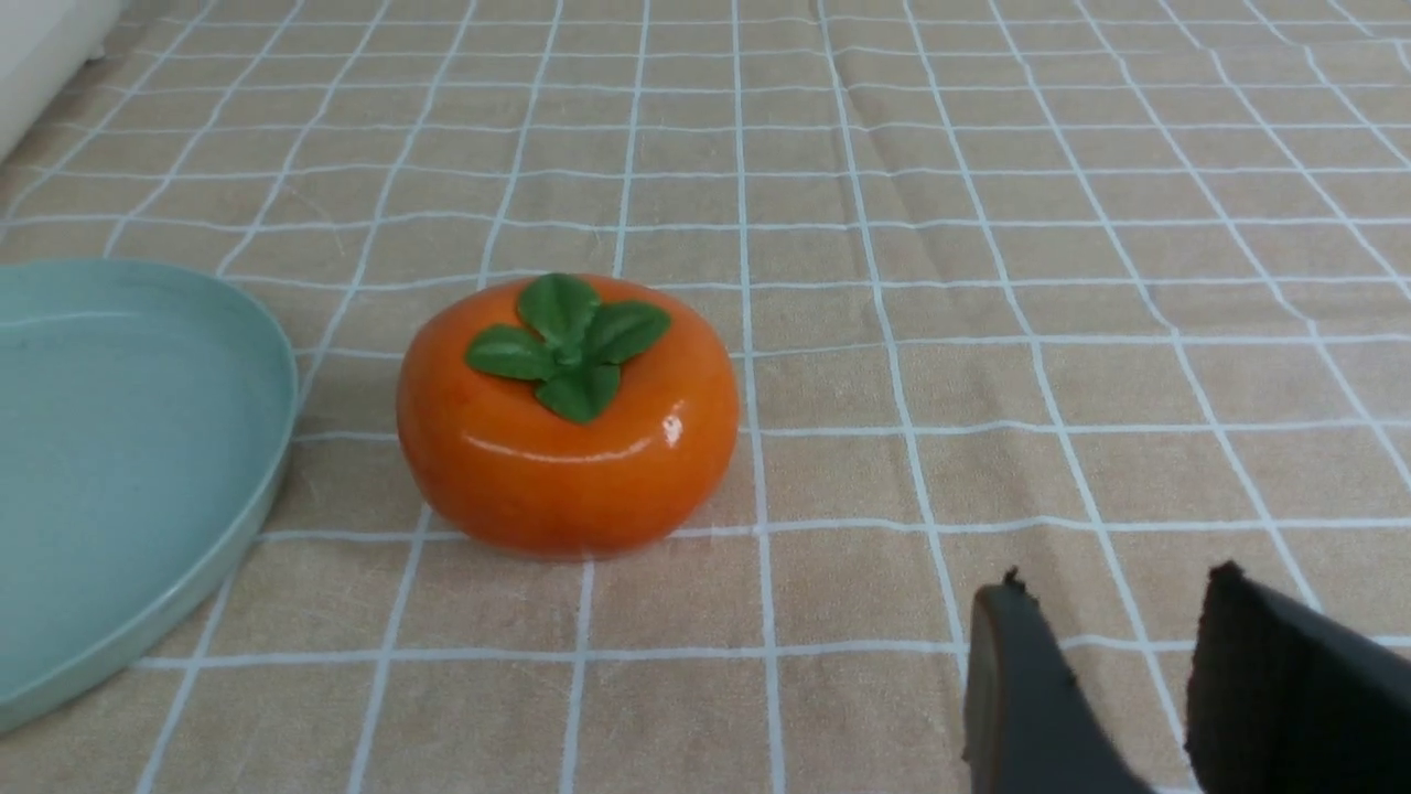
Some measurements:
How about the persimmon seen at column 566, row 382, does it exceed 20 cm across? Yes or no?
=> no
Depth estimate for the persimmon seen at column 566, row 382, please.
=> 24.4 cm
